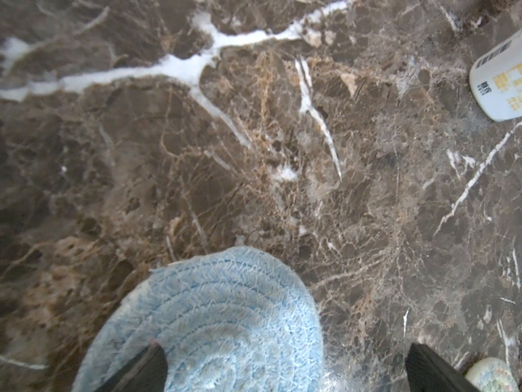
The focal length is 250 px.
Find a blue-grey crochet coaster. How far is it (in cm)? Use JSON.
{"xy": [226, 307], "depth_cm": 10.9}
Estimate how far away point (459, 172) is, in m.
0.216
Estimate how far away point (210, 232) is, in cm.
11.5
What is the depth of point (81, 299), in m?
0.092
